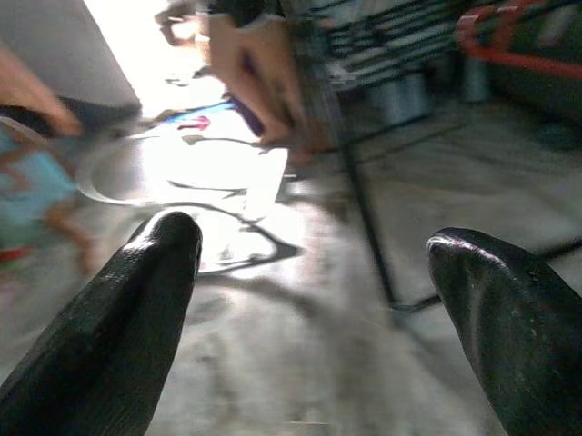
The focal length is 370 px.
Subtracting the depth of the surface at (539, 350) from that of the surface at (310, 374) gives 75.8 cm.
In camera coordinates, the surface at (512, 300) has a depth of 6.9 cm.
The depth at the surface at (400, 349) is 81.5 cm.
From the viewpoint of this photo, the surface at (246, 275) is 105.8 cm away.
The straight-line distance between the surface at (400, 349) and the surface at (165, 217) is 82.3 cm.
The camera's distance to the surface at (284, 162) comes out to 113.2 cm.
